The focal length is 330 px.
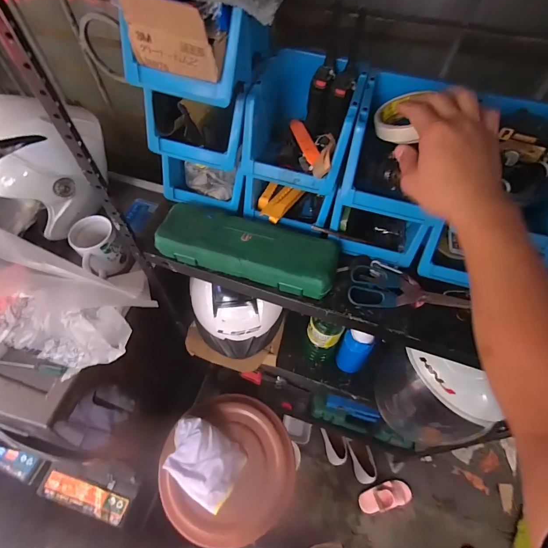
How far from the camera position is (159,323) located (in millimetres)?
1298

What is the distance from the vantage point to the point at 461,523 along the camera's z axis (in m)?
1.253

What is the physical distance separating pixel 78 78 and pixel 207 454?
3.502 feet

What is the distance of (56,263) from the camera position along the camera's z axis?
585 millimetres

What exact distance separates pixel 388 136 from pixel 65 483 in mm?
1304

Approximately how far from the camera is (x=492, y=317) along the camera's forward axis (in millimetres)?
328

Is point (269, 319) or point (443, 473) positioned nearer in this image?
point (269, 319)

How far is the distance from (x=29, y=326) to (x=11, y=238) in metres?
0.163

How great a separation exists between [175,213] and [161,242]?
2.13 inches

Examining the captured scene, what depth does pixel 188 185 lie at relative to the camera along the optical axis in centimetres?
60.3

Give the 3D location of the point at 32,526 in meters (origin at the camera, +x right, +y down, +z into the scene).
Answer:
(-0.735, 0.768, 1.011)

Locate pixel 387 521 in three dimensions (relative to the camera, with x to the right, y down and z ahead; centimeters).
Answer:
(40.6, 89.0, 119.9)

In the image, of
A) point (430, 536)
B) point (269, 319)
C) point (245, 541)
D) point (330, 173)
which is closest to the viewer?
point (330, 173)

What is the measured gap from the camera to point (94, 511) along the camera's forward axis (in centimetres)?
99.7

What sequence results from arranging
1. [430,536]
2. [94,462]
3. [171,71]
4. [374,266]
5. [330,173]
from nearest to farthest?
[171,71], [330,173], [374,266], [94,462], [430,536]

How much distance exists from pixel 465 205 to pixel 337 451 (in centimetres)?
121.7

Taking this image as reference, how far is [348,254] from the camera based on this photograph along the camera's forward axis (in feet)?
1.791

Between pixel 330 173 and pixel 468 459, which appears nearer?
pixel 330 173

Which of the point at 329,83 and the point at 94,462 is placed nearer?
the point at 329,83

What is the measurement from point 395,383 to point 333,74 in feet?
2.174

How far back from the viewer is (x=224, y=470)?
0.906 metres

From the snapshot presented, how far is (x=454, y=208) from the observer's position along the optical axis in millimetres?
331

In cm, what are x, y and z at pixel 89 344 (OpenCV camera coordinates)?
(-30.3, 11.5, 54.4)
